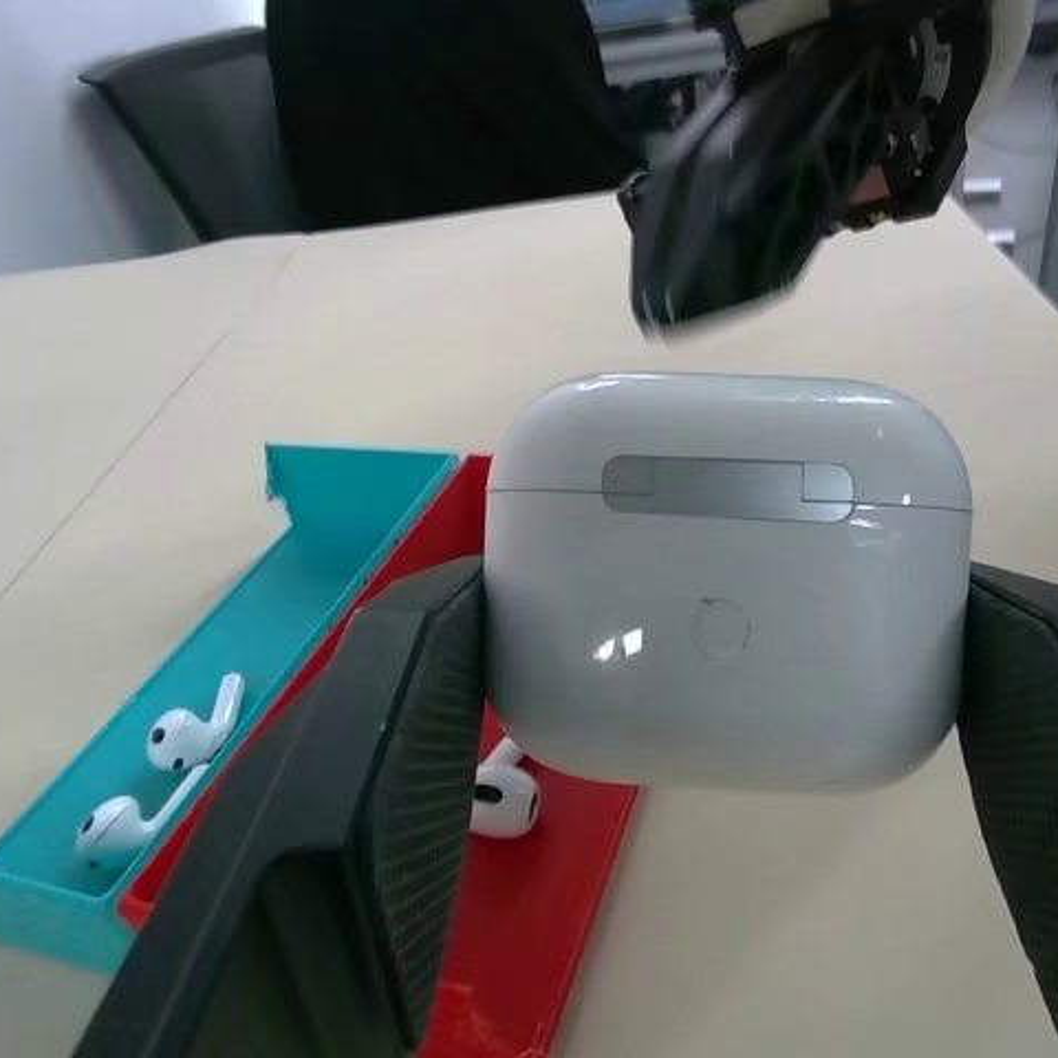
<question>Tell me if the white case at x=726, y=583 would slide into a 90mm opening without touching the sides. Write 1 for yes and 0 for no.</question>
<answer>1</answer>
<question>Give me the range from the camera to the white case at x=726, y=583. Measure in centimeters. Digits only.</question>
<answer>8.9</answer>
